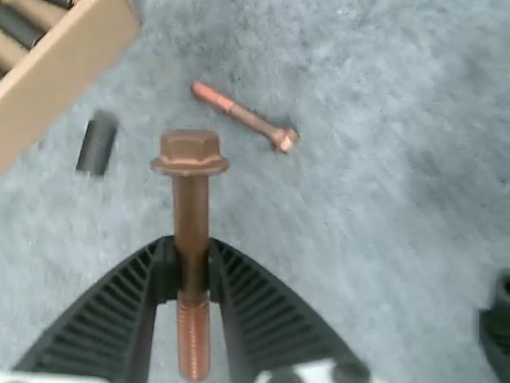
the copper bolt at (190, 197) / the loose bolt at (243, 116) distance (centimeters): 15
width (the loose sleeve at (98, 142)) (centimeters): 2
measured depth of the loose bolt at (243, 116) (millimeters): 259
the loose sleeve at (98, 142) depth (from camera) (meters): 0.26
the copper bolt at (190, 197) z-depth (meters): 0.12
